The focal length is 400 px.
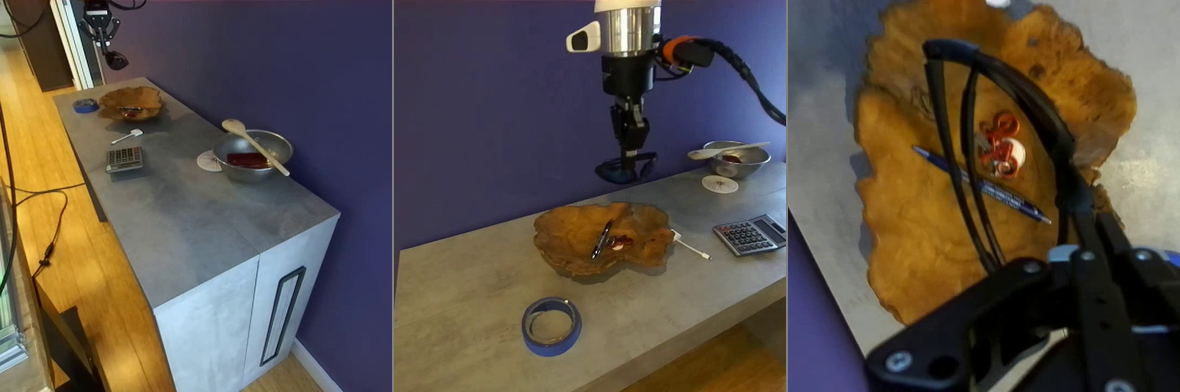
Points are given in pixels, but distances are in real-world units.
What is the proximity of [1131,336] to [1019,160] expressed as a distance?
0.291 metres

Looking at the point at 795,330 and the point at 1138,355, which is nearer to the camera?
the point at 1138,355

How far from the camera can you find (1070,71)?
32.7 centimetres

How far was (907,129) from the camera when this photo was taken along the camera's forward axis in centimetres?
35.9

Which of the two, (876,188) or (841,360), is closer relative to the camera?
(876,188)

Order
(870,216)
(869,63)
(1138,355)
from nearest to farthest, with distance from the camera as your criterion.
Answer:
(1138,355) < (869,63) < (870,216)

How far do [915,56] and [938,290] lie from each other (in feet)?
0.718

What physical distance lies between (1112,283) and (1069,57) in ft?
0.847

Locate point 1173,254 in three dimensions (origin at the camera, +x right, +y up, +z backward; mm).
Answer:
(196, -60, -398)

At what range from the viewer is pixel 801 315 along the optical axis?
43.1 cm

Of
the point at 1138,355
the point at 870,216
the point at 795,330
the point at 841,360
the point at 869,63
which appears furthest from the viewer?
the point at 841,360

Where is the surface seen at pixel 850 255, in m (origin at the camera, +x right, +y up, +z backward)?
(-0.137, -0.062, -0.427)

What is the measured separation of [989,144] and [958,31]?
9.7 cm

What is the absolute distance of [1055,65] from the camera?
325mm

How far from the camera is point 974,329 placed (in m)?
0.096

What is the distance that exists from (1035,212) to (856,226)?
0.182 metres

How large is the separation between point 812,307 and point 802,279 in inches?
1.30

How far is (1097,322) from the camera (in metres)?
0.088

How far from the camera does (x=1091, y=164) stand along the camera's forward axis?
33.5 cm

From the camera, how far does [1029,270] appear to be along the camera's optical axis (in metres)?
0.118

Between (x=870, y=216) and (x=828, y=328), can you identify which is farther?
(x=828, y=328)

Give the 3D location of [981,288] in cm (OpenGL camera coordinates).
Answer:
(-0.1, -2.6, -11.1)

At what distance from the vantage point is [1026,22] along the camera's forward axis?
0.307 metres
